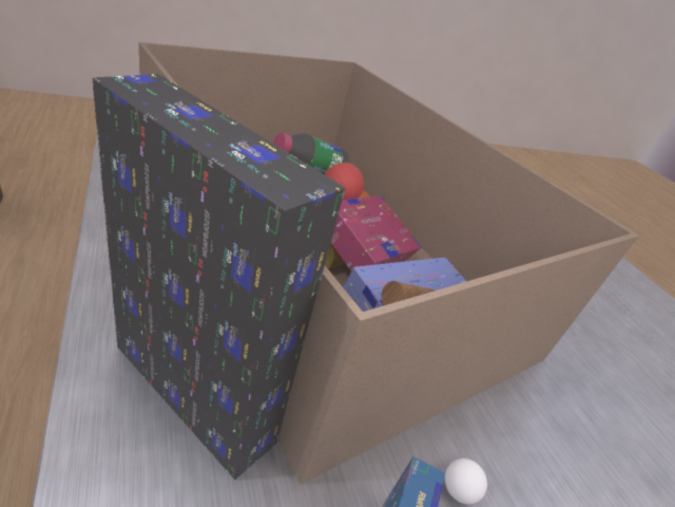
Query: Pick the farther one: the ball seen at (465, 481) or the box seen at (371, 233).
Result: the box
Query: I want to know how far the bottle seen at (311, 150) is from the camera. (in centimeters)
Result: 64.8 centimetres
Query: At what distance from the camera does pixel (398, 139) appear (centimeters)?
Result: 79.5 centimetres
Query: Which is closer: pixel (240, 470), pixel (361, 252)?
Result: pixel (240, 470)
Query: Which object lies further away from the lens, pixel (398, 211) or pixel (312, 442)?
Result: pixel (398, 211)
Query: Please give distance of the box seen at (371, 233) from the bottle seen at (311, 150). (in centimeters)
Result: 15.9 centimetres
